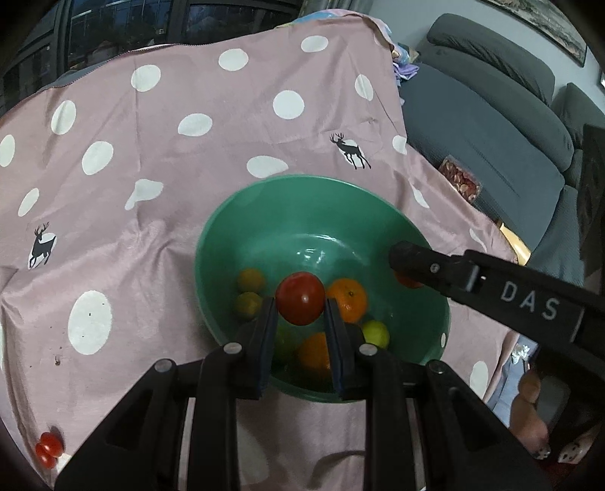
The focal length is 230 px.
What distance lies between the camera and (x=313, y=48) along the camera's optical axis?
393 millimetres

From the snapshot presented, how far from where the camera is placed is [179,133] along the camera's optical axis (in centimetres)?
34.2

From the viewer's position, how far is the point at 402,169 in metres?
0.496

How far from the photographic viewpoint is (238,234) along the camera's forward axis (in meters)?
0.210

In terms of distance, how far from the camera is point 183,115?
1.153ft

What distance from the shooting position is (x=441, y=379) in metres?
0.057

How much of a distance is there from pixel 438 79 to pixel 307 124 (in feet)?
1.743

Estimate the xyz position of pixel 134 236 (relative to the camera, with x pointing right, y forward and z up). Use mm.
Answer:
(-174, 192, 12)

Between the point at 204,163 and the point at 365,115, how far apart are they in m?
0.367

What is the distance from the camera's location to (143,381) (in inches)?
2.09

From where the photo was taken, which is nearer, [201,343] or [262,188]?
[201,343]

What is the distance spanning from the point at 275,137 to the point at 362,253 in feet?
0.968

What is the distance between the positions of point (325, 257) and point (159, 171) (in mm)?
274

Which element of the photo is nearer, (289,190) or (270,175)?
(289,190)

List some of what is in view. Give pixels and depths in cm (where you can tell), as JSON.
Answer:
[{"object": "snack packet", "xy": [461, 179], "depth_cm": 45.2}, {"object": "green bowl", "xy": [264, 211], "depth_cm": 22.5}, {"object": "grey sofa", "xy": [491, 125]}, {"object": "red tomato", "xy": [300, 298], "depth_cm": 11.4}, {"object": "lime", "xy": [376, 332], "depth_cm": 18.5}]

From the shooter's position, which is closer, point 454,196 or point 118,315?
point 118,315

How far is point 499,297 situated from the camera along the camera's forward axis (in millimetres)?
43

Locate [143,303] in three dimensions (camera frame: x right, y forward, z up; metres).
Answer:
(-0.147, 0.173, -0.052)
